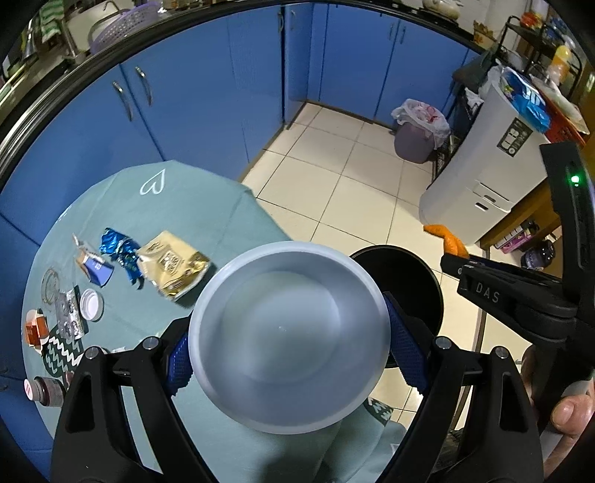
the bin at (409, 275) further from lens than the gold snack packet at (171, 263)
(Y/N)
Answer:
Y.
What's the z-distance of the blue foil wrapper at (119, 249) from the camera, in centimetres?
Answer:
About 20.0 cm.
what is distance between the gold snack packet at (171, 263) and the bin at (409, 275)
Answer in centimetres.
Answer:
About 41.6 cm.
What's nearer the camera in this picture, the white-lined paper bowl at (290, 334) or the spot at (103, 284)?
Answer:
The white-lined paper bowl at (290, 334).
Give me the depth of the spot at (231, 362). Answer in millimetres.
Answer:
About 95 mm.
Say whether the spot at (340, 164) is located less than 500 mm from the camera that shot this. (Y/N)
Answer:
N.
